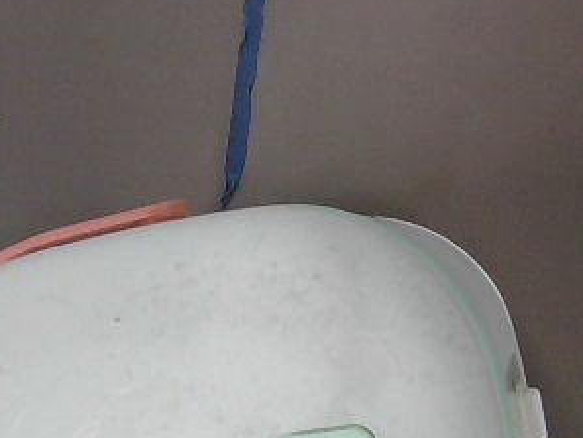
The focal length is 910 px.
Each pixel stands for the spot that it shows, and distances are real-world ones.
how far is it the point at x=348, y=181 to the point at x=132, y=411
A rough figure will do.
8 inches
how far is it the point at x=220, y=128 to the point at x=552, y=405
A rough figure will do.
8 inches
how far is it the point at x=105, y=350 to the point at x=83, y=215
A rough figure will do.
9 inches
